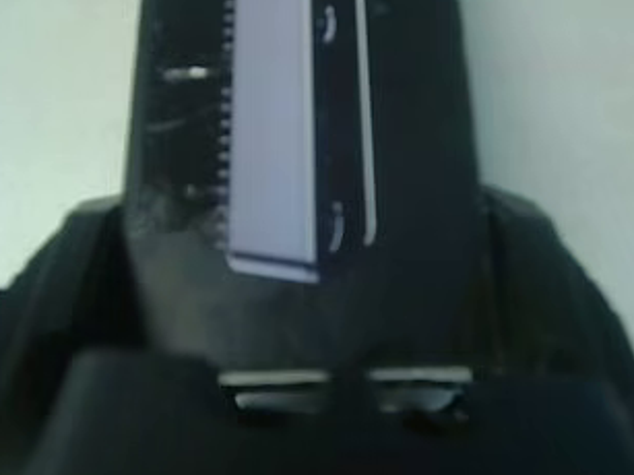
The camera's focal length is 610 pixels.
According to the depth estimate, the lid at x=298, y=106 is 9.8 cm from the camera.
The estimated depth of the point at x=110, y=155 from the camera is 15.4 cm.
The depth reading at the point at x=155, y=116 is 10.0 cm.
